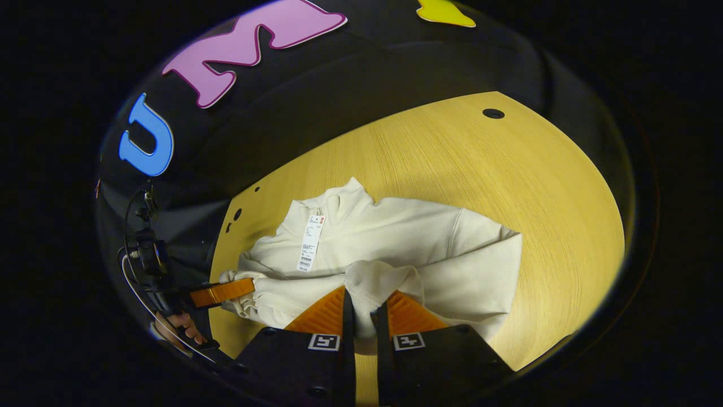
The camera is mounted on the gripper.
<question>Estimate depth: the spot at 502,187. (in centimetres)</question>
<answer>It's about 21.7 centimetres away.</answer>
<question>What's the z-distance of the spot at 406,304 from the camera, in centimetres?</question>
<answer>The camera is 10.1 centimetres from the spot at 406,304.</answer>
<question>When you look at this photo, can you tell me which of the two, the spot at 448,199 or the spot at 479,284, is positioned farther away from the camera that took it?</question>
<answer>The spot at 448,199 is deeper.</answer>
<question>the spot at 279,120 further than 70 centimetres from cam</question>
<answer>no</answer>
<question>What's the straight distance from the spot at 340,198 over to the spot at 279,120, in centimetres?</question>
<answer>It's about 27.4 centimetres.</answer>
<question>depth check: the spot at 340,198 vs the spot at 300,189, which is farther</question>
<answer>The spot at 300,189 is the farther one.</answer>
